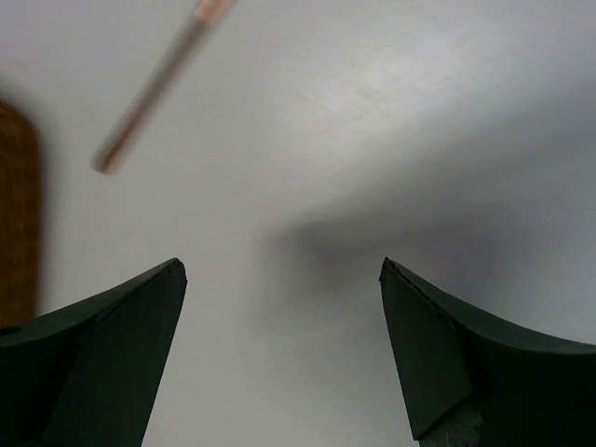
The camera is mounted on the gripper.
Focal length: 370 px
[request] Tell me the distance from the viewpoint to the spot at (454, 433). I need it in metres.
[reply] 0.083 m
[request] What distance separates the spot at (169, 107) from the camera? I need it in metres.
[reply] 0.226 m
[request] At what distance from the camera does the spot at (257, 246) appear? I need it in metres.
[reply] 0.231 m
